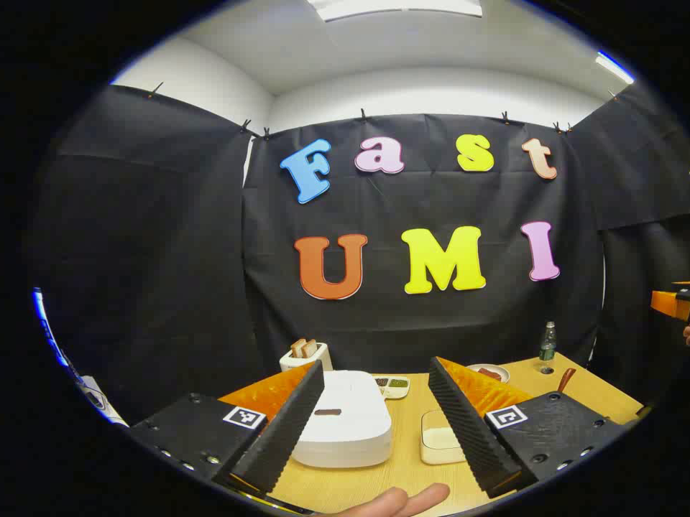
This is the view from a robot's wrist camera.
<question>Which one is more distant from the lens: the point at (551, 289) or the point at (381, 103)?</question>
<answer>the point at (381, 103)</answer>
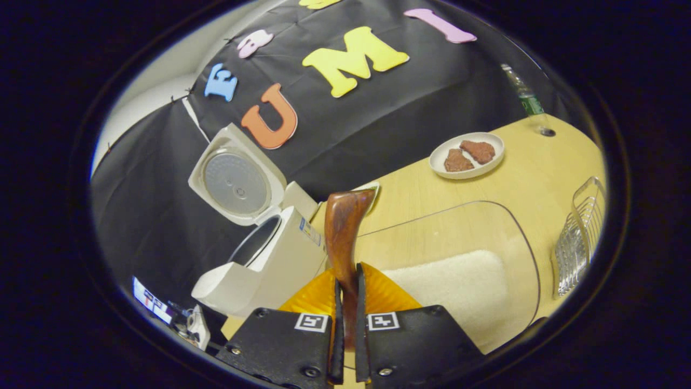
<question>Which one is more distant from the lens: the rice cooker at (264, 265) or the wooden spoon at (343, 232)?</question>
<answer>the rice cooker</answer>
